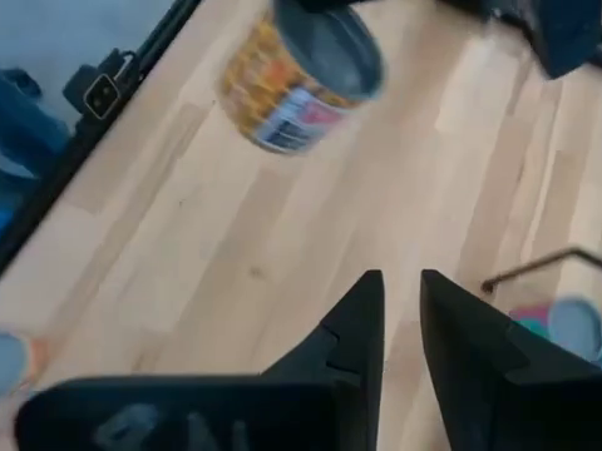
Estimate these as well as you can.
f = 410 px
hand move to the held can near (299, 75): Left: 37 mm, up: 54 mm, forward: 90 mm.
